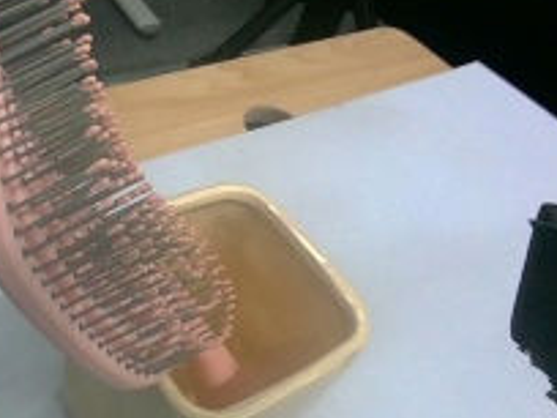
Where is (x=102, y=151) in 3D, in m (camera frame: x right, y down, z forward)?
(-0.033, -0.011, 0.109)

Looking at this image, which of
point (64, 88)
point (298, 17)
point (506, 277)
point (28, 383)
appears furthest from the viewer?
point (298, 17)

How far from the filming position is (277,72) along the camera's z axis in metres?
0.53

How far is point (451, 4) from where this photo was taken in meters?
1.36

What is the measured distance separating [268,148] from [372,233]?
9.3 cm

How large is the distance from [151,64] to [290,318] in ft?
4.37

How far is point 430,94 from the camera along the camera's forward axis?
1.800 feet

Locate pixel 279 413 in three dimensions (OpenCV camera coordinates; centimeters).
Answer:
(0.0, 6.7, 19.8)

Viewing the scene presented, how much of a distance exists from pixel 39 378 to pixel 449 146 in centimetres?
36.6

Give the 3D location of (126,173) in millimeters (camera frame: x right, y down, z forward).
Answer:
(-30, -7, 114)

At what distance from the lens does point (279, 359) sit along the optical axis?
0.24m

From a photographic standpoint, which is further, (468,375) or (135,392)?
(468,375)

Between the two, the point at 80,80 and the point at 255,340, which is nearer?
the point at 80,80

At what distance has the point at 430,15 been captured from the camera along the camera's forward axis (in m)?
1.42

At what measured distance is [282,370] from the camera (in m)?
0.24

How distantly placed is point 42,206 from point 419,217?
35.5 cm

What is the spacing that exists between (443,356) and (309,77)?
279 millimetres

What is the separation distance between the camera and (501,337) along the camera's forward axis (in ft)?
1.26

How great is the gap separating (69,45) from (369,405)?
26.6 centimetres

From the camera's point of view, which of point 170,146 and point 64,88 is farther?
point 170,146

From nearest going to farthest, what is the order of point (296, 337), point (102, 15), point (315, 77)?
point (296, 337) < point (315, 77) < point (102, 15)

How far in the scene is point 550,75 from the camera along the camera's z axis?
3.945 feet

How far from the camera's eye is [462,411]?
0.34 m
